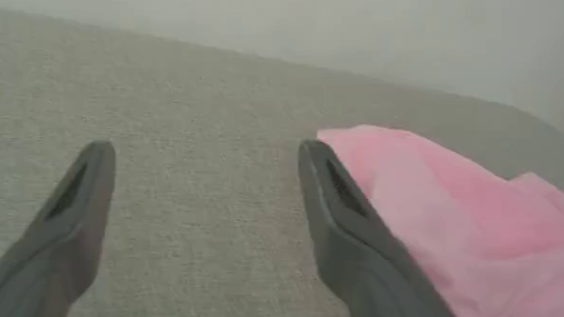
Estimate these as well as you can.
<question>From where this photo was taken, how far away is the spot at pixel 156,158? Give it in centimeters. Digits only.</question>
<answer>26.0</answer>
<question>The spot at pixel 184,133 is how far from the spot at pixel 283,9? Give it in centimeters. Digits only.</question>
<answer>34.4</answer>
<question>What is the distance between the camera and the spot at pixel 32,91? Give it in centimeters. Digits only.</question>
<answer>26.0</answer>
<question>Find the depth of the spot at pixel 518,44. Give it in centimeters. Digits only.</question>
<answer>78.2</answer>
